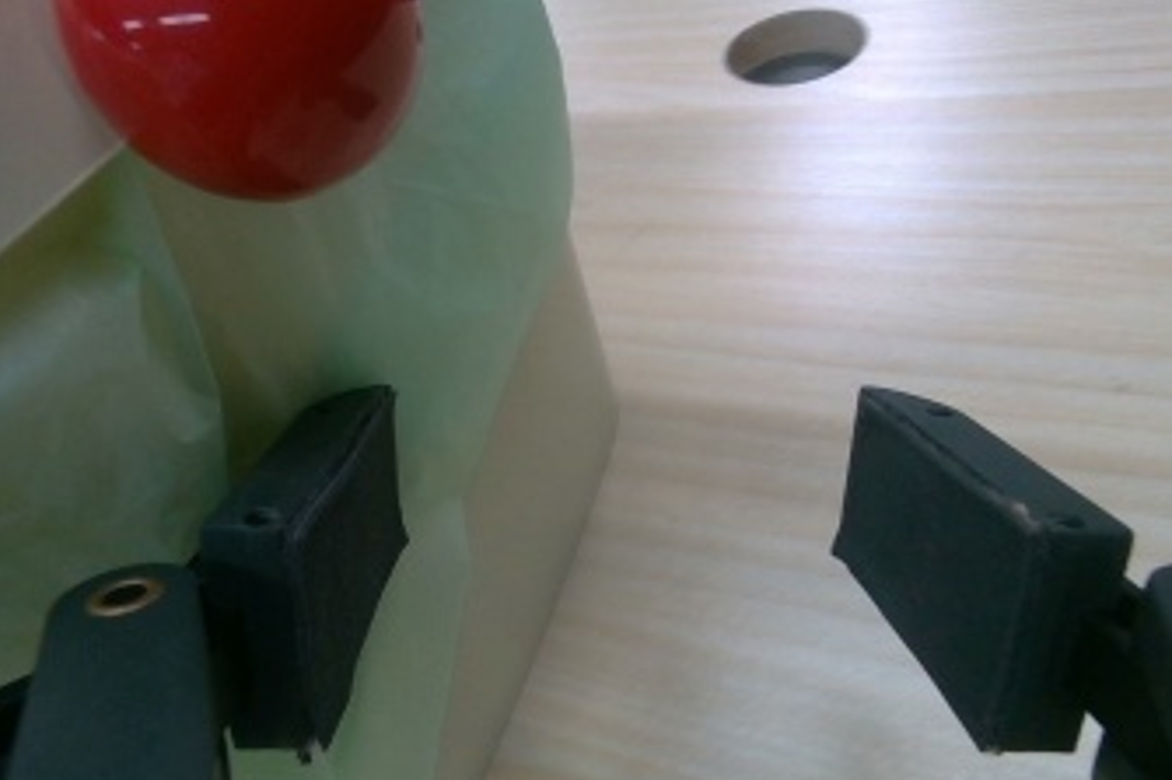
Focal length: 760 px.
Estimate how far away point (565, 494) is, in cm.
17.2
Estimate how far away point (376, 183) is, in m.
0.090
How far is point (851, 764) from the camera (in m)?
0.137
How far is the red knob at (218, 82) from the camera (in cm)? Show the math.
Physical span ~ 2.8 cm
Endpoints: (82, 82), (411, 82)
Span in the image = 411 - 82 = 329 px
Depth = focal length * physical span / span in the image = 760 * 2.8 / 329 = 6.5 cm
